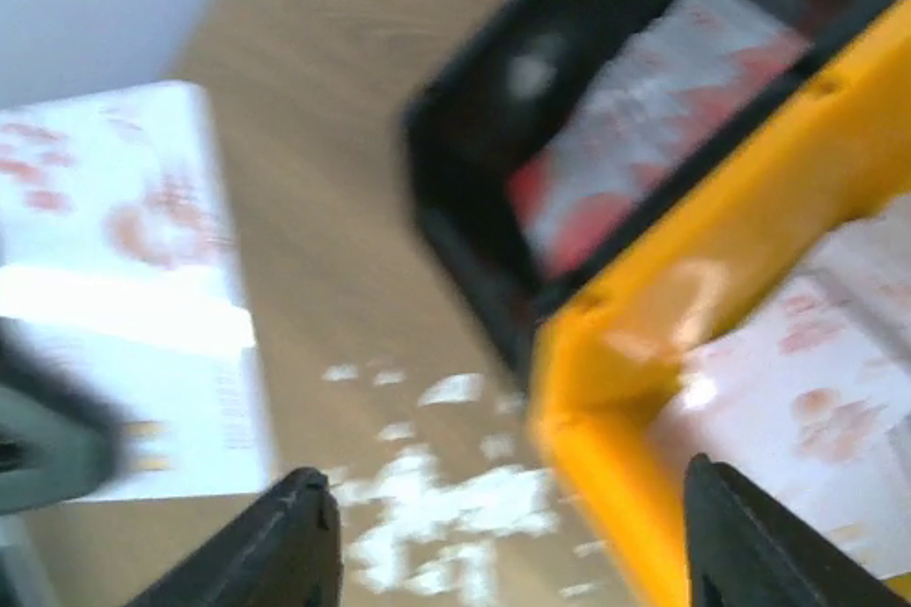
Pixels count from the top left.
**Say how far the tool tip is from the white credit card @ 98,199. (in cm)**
Distance is 10.6 centimetres.

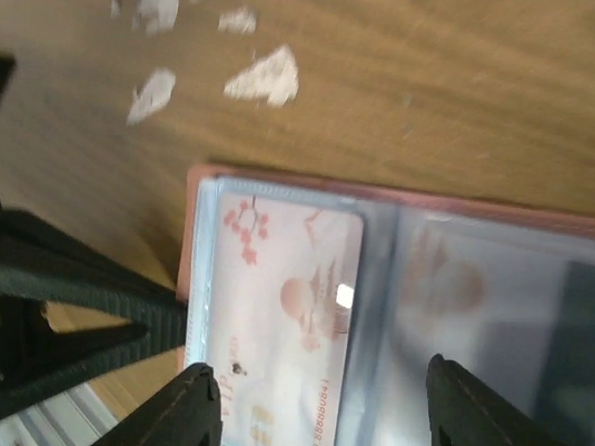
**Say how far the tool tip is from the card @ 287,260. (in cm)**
Distance is 4.8 centimetres.

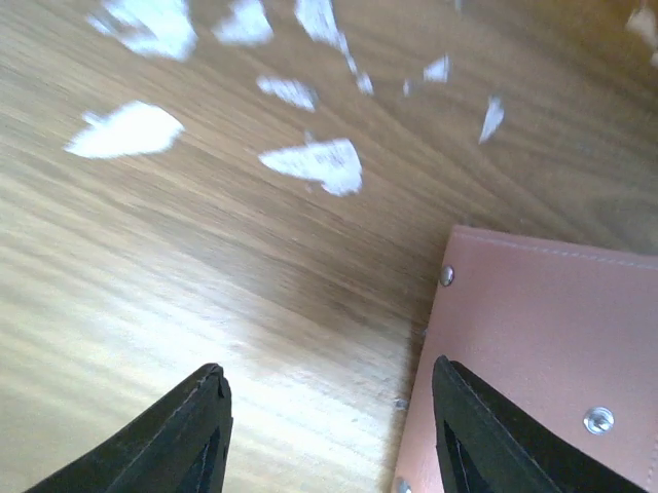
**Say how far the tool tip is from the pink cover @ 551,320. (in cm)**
Distance is 6.8 centimetres.

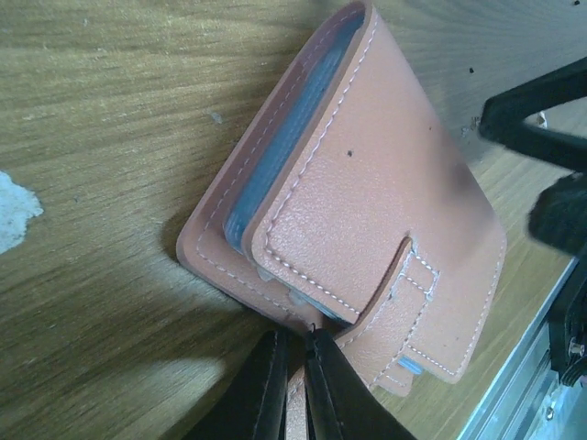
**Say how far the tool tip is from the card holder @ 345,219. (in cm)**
Distance is 4.0 centimetres.

